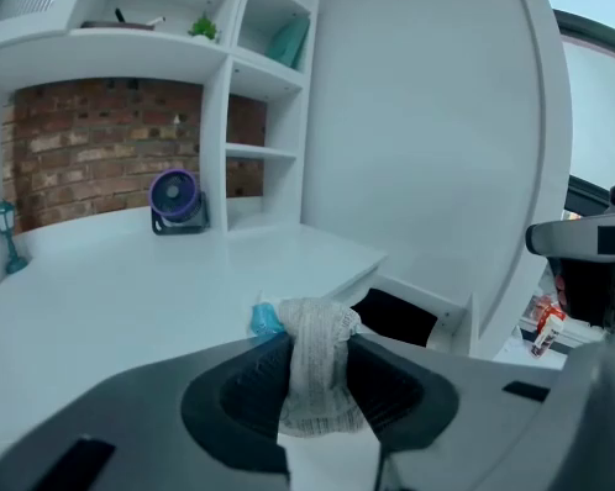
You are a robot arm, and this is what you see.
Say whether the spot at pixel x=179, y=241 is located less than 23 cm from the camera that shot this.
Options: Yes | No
No
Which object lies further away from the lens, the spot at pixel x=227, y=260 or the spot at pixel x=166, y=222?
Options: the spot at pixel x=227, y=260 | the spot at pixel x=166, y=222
the spot at pixel x=166, y=222
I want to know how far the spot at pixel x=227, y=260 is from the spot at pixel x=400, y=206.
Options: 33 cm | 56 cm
56 cm
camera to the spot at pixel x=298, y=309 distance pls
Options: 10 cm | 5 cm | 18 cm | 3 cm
10 cm
